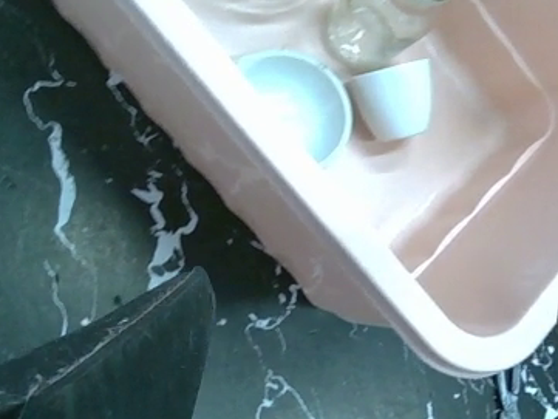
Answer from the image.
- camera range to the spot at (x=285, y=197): 20 cm.
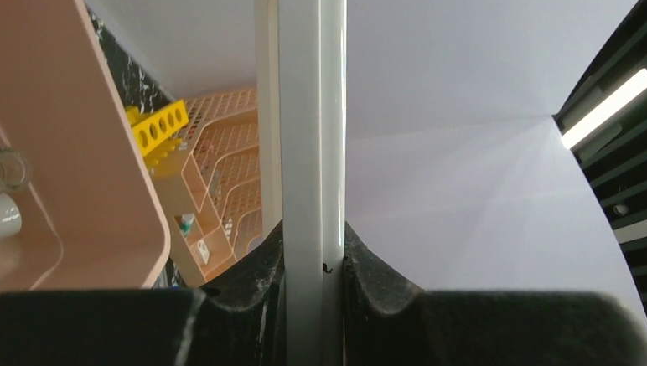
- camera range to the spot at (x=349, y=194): 99 cm.
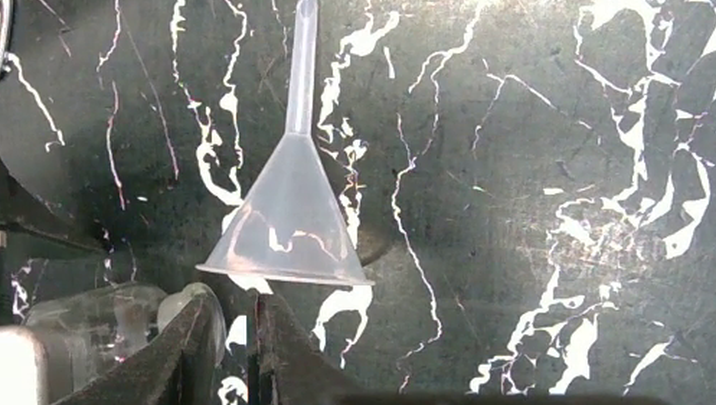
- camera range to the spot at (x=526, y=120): 23 cm.
